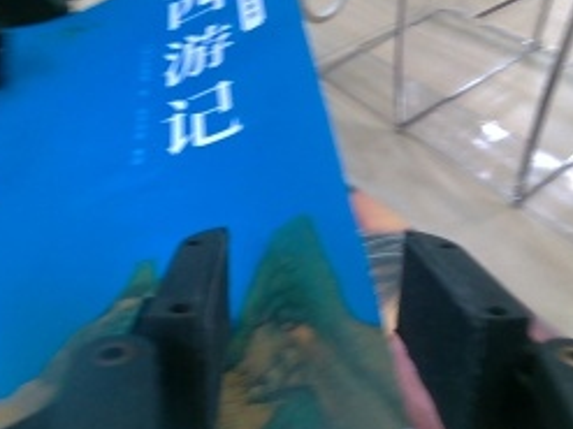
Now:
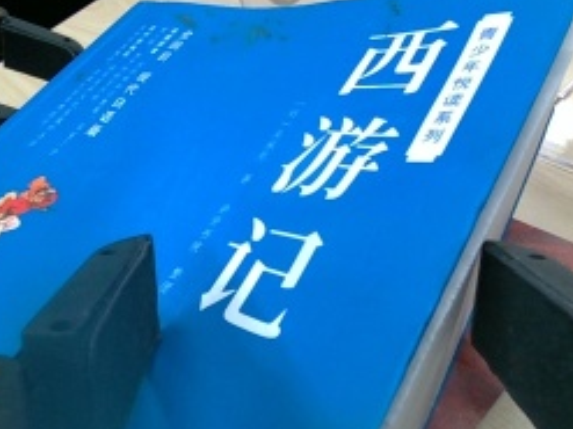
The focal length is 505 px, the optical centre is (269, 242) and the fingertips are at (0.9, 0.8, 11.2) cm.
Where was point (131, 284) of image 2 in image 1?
[132, 323]
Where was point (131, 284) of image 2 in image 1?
[132, 323]
